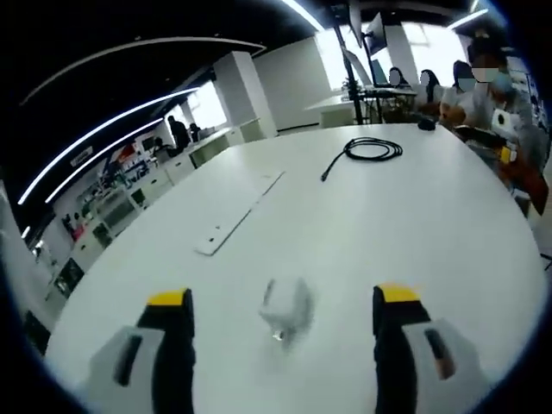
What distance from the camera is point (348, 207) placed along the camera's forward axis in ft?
0.905

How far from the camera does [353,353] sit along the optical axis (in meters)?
0.109

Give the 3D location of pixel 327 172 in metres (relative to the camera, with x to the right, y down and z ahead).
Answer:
(0.102, -0.074, 0.382)

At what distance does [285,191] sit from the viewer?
383 mm

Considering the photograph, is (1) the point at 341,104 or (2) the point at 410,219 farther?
(1) the point at 341,104

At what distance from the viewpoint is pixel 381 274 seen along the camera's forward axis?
0.164m

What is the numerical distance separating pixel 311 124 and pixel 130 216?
15.650 ft

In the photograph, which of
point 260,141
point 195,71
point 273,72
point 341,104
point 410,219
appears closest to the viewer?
point 410,219

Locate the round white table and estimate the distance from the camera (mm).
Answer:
(415, 224), 197 mm

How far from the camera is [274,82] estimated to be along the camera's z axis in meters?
4.349

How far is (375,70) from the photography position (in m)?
1.096

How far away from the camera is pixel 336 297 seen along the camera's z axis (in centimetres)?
16.3

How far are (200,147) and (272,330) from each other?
108.69 inches

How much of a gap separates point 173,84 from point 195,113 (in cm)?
186.5

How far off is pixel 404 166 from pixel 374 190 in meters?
0.120

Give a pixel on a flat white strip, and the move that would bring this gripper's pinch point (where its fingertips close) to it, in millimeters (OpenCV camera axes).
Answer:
(238, 215), offset (-81, -34, 233)

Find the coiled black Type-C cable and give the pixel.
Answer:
(371, 147)

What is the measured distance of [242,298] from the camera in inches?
7.65

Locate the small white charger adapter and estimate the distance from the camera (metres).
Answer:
(285, 306), 0.139 metres

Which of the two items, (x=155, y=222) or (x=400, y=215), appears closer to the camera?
(x=400, y=215)

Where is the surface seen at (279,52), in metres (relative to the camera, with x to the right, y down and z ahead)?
(-0.008, -4.302, 3.709)
